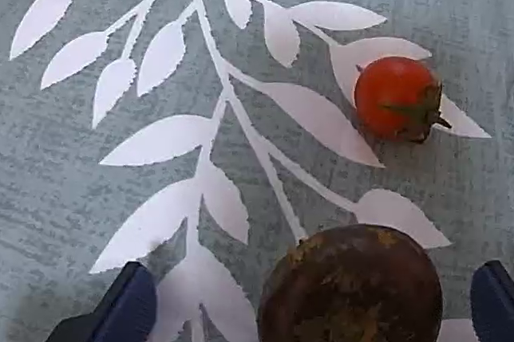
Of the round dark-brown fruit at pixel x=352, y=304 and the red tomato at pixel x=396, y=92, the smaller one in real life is the red tomato.
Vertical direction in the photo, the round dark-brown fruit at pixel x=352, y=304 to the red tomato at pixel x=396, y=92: up.
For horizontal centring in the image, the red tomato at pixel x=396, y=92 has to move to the left.
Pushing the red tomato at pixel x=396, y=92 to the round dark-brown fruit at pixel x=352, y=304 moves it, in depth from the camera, closer
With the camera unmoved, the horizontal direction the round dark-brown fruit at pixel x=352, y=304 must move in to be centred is left.
